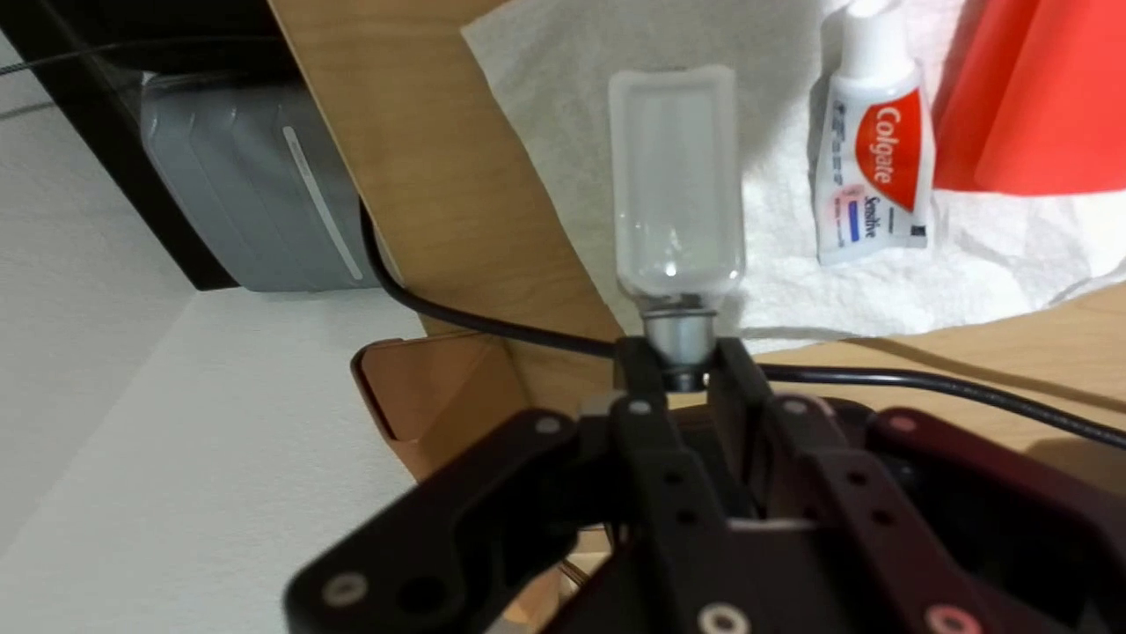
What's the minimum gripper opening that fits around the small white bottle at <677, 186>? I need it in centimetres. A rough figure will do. ~3 cm
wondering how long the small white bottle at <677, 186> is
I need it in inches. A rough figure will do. ~3 in
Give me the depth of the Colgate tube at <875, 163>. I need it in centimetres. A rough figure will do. ~21 cm
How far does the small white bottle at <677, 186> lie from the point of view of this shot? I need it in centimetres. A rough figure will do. ~16 cm
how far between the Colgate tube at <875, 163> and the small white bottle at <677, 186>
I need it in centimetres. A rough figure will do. ~10 cm
